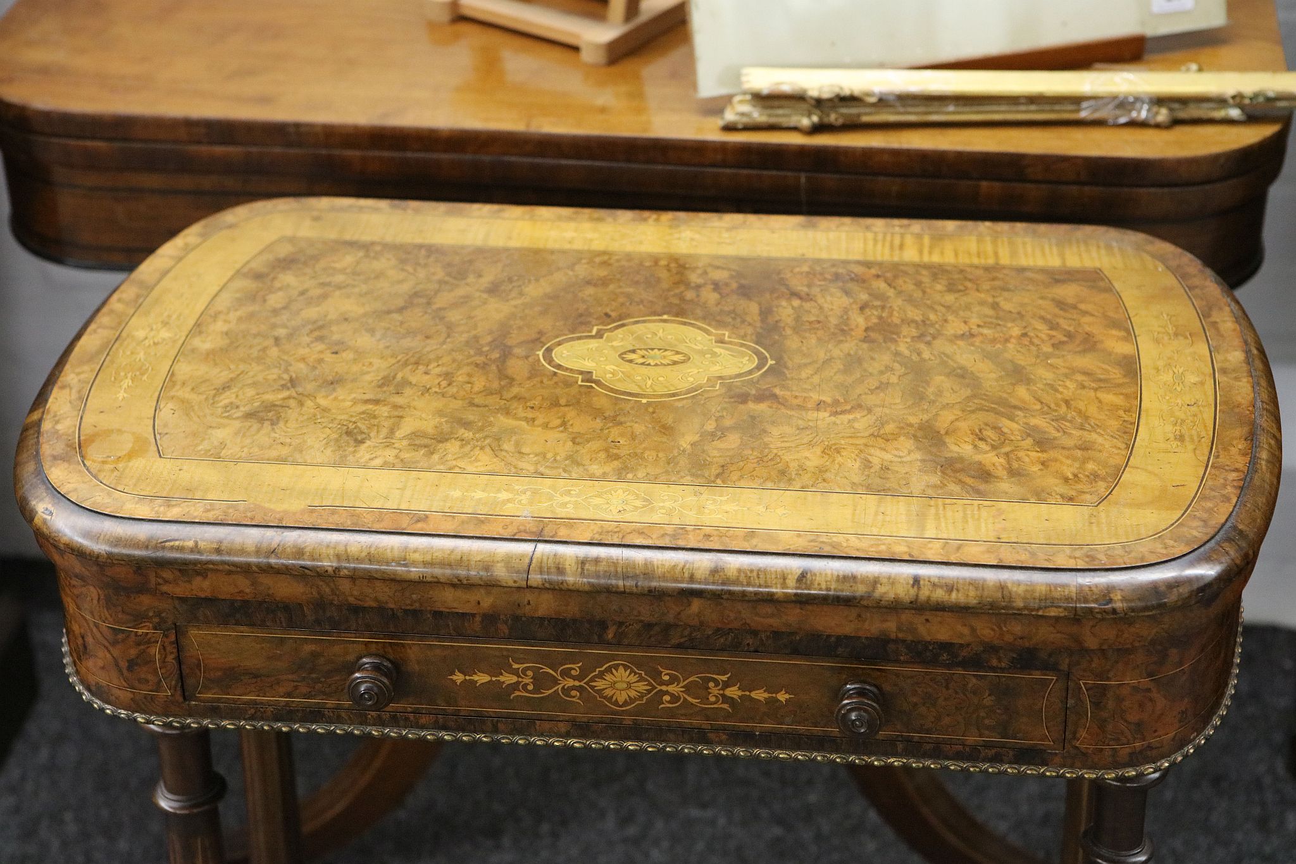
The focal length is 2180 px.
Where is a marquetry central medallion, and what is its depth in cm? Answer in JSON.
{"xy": [655, 357], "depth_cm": 116.9}
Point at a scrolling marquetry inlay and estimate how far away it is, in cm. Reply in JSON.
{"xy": [621, 685], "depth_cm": 106.2}
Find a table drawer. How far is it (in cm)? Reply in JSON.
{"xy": [621, 684], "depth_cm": 106.1}
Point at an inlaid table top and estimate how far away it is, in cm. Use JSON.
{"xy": [660, 488], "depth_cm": 105.7}
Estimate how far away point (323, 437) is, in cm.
109.6
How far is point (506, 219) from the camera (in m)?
1.31
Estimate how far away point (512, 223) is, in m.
1.30
